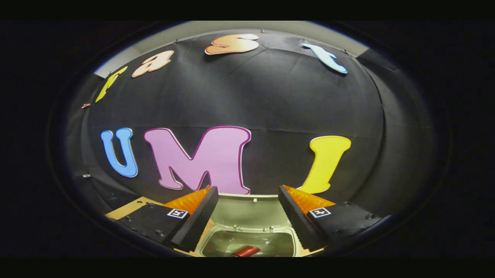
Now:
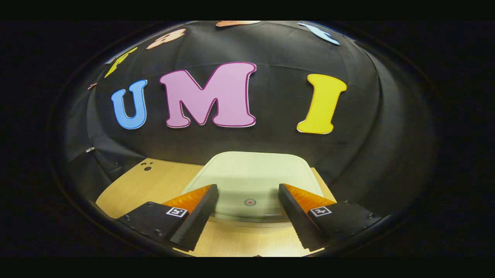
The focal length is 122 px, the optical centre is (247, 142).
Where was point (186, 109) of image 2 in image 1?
[177, 175]
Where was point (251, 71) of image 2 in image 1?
[245, 141]
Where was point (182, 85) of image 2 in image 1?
[169, 148]
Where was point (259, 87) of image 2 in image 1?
[254, 160]
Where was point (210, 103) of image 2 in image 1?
[202, 175]
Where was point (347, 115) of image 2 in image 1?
[348, 169]
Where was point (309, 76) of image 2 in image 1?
[312, 142]
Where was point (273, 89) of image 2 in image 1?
[270, 161]
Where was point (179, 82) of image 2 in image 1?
[165, 144]
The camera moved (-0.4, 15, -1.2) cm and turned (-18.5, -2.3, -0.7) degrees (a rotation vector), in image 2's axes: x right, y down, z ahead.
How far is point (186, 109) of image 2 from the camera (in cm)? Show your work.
Same point in image 1: (177, 175)
Lens distortion: too large to triangulate
Estimated depth: about 41.0 cm
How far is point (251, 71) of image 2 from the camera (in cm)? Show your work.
Same point in image 1: (245, 141)
Lens distortion: too large to triangulate
Estimated depth: about 32.8 cm
